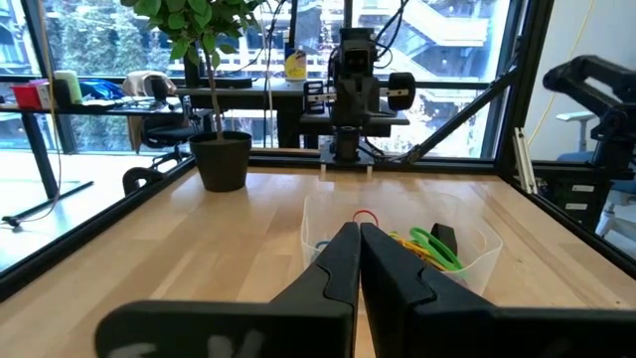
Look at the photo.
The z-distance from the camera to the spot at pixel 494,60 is 271.7 cm.
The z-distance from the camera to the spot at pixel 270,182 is 67.4 cm.
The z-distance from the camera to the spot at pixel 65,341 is 28.7 cm.
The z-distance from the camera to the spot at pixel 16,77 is 291.3 cm.
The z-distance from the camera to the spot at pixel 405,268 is 7.2 cm.
